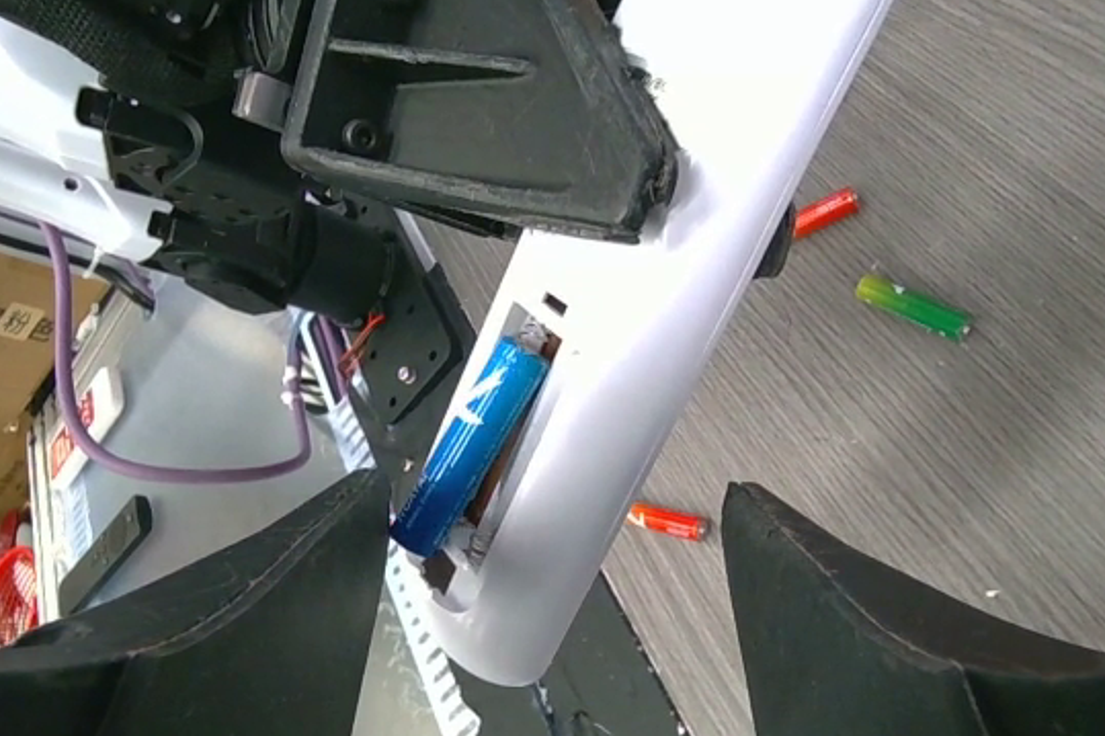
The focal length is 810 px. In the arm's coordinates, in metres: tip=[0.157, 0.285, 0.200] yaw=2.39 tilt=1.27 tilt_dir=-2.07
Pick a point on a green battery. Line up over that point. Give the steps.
Green battery: at (927, 312)
Where the gripper would land: (553, 489)
Gap right in the picture ~ 0.028 m
Gap up in the picture ~ 0.086 m
Picture right, in the arm's axes = (cos(yaw), sin(yaw)) = (cos(2.39), sin(2.39)) = (-0.731, 0.683)
Picture up, in the arm's axes = (-sin(yaw), cos(yaw)) = (-0.683, -0.731)
Move = gap right * picture right + gap up * picture up = 0.028 * (-0.731, 0.683) + 0.086 * (-0.683, -0.731) = (-0.079, -0.044) m
Target = tip + move = (0.157, 0.285) + (-0.079, -0.044) = (0.078, 0.241) m
Length of the move = sqrt((-0.079)**2 + (-0.044)**2) = 0.090 m
Already lined up (within 0.02 m)? 0.090 >= 0.02, so no
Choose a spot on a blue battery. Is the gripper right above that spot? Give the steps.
Blue battery: at (513, 374)
Where the gripper would land: (553, 489)
Gap right in the picture ~ 0.005 m (measured in the arm's xy plane; from this camera angle, the point appears left of the landing spot)
Gap up in the picture ~ 0.017 m
Picture right, in the arm's axes = (cos(yaw), sin(yaw)) = (cos(2.39), sin(2.39)) = (-0.731, 0.683)
Picture up, in the arm's axes = (-sin(yaw), cos(yaw)) = (-0.683, -0.731)
Move = gap right * picture right + gap up * picture up = 0.005 * (-0.731, 0.683) + 0.017 * (-0.683, -0.731) = (-0.015, -0.009) m
Target = tip + move = (0.157, 0.285) + (-0.015, -0.009) = (0.142, 0.276) m
Length of the move = sqrt((-0.015)**2 + (-0.009)**2) = 0.017 m
Lined up (within 0.02 m)? 0.017 < 0.02, so yes
